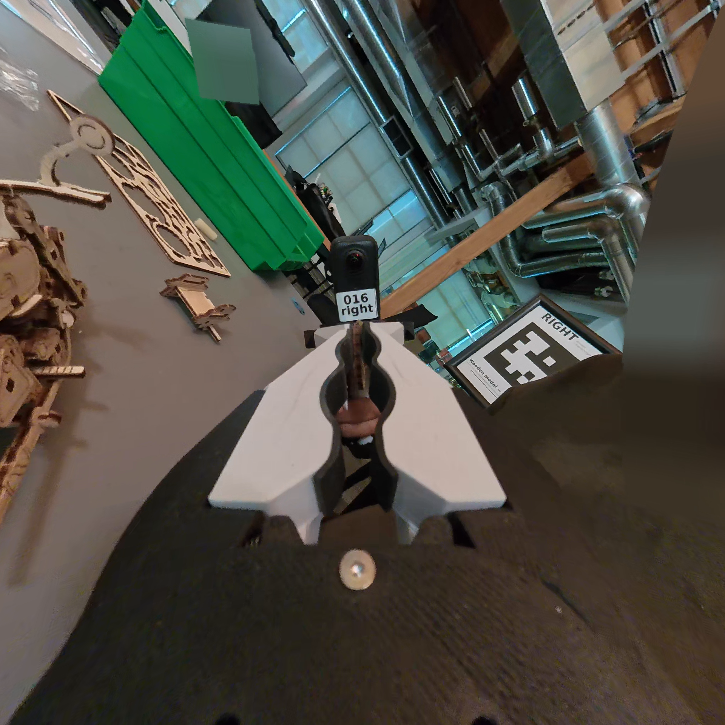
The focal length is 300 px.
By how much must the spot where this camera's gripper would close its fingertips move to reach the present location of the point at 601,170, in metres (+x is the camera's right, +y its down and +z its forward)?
(1.725, -1.372, 2.044)

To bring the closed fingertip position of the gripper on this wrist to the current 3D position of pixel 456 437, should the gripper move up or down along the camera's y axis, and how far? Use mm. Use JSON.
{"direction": "down", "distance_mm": 34}

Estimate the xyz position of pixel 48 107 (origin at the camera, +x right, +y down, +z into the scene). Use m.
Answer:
(-0.241, -0.196, 0.234)

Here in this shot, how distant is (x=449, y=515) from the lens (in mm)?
63

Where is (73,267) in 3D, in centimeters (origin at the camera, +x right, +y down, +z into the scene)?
(-15.4, -5.1, 16.2)

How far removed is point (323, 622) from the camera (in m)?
0.044

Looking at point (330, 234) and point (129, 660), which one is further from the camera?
point (330, 234)

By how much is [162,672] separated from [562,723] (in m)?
0.051

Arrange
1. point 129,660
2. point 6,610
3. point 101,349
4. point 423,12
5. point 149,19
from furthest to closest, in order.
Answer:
1. point 423,12
2. point 149,19
3. point 101,349
4. point 6,610
5. point 129,660

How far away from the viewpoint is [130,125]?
1.188ft

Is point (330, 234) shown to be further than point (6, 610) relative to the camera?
Yes

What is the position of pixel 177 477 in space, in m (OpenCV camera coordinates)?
(-0.042, 0.026, 0.069)

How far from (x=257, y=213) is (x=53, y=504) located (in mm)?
381

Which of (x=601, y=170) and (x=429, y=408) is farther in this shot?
(x=601, y=170)

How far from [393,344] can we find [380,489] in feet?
0.189

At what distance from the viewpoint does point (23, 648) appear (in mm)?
77

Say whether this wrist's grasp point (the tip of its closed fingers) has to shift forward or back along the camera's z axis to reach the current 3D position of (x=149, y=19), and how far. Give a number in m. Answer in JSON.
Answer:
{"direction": "forward", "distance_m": 0.175}

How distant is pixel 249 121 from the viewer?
2656mm

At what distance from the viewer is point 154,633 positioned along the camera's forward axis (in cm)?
4.3

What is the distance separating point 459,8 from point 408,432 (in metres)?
4.794

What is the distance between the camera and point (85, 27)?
44.3 centimetres

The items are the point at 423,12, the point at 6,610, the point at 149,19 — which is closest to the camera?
the point at 6,610

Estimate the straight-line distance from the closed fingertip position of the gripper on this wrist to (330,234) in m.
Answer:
1.570

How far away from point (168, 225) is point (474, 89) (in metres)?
4.907

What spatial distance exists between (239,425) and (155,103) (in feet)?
1.549

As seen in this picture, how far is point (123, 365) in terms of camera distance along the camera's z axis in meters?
0.152

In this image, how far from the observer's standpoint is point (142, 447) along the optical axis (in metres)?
0.135
